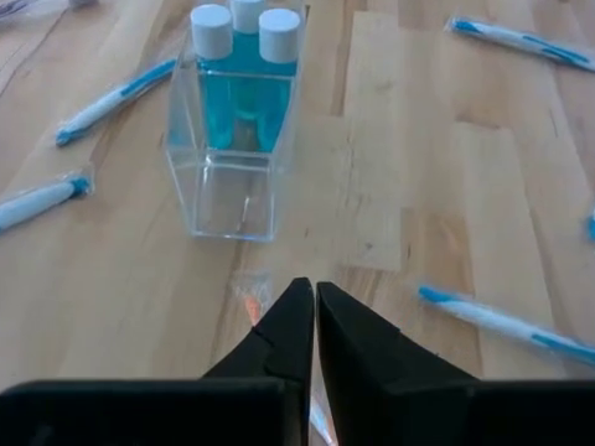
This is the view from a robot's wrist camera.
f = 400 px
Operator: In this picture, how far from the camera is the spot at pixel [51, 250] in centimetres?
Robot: about 23.6 centimeters
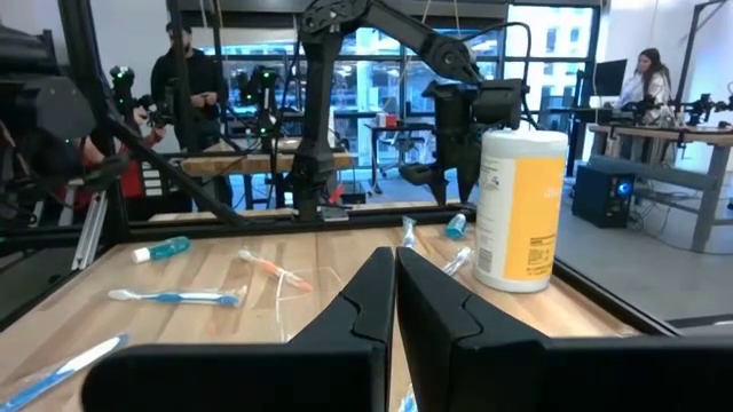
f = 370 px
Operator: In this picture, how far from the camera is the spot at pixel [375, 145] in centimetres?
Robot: about 454.8 centimeters
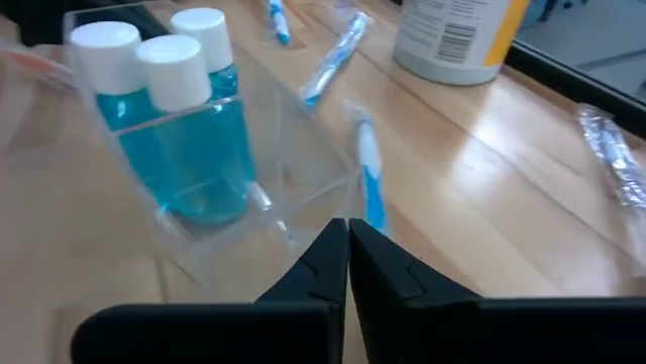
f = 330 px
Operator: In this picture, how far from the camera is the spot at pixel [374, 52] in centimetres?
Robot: about 34.6 centimeters
